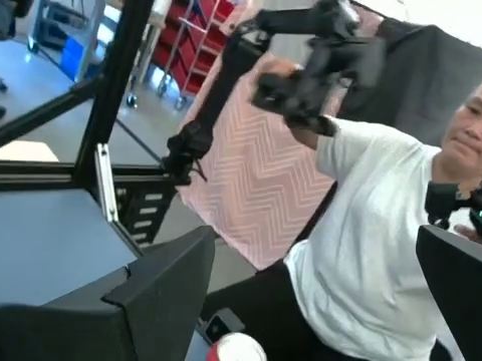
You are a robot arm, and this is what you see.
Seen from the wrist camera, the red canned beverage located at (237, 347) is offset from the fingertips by 6 cm left.
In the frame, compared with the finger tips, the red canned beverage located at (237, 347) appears lower.
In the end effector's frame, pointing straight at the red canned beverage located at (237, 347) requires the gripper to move down.
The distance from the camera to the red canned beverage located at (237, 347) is 33 cm.
